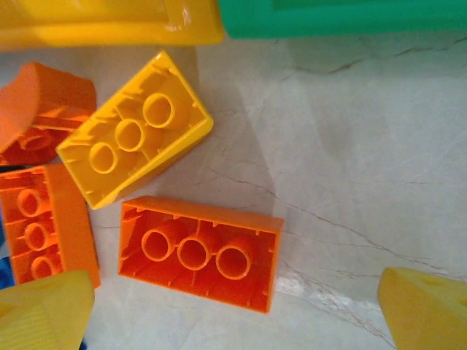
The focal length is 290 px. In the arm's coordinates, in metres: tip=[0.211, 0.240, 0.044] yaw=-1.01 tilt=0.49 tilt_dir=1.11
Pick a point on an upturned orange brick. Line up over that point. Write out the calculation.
Upturned orange brick: at (198, 251)
Where the gripper would land: (244, 269)
Gap right in the image ≈ -0.020 m
Gap up in the image ≈ 0.003 m
Image right, in the arm's axes = (cos(yaw), sin(yaw)) = (cos(-1.01), sin(-1.01)) = (0.532, -0.847)
Image up, in the arm's axes = (-sin(yaw), cos(yaw)) = (0.847, 0.532)
Move = gap right × image right + gap up × image up = -0.020 × (0.532, -0.847) + 0.003 × (0.847, 0.532) = (-0.008, 0.019) m
Goal = tip + move = (0.211, 0.240) + (-0.008, 0.019) = (0.203, 0.259) m
Length of the move = √((-0.008)² + 0.019²) = 0.021 m
Lined up to begin with (within 0.02 m)? 0.021 ≥ 0.02, so no
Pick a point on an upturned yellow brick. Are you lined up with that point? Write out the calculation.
Upturned yellow brick: at (135, 131)
Where the gripper would land: (244, 269)
Gap right in the image ≈ -0.045 m
Gap up in the image ≈ 0.052 m
Image right, in the arm's axes = (cos(yaw), sin(yaw)) = (cos(-1.01), sin(-1.01)) = (0.532, -0.847)
Image up, in the arm's axes = (-sin(yaw), cos(yaw)) = (0.847, 0.532)
Move = gap right × image right + gap up × image up = -0.045 × (0.532, -0.847) + 0.052 × (0.847, 0.532) = (0.020, 0.066) m
Goal = tip + move = (0.211, 0.240) + (0.020, 0.066) = (0.231, 0.306) m
Length of the move = √(0.020² + 0.066²) = 0.069 m
Lined up (within 0.02 m)? 0.069 ≥ 0.02, so no
